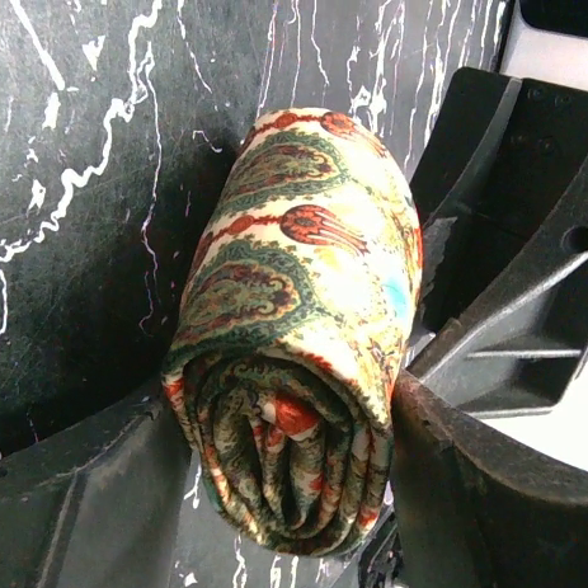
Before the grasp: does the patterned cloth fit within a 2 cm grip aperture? no
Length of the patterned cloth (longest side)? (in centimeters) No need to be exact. 10 cm
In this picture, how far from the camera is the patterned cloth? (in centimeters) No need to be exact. 10 cm
